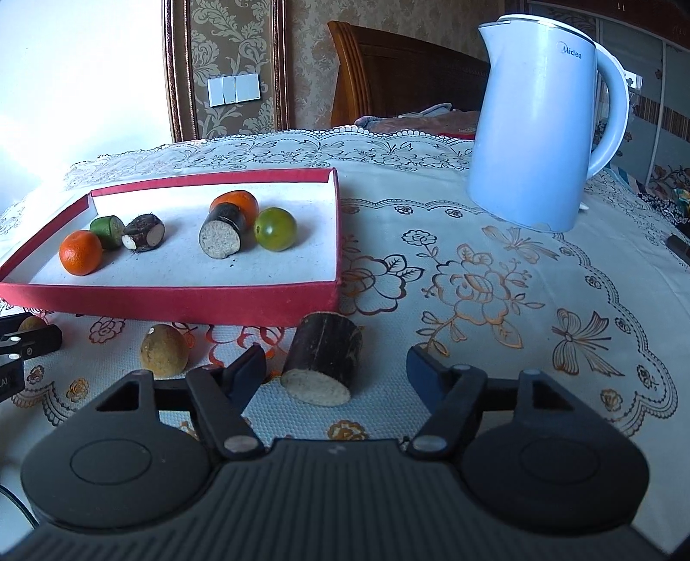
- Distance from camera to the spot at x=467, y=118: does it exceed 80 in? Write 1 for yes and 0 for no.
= 0
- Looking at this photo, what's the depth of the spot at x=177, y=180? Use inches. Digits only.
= 12.9
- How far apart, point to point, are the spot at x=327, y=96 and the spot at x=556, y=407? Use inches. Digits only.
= 53.1
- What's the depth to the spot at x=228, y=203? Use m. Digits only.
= 0.252
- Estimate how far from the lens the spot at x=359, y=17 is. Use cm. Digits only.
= 107.3
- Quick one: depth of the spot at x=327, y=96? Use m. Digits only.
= 1.178
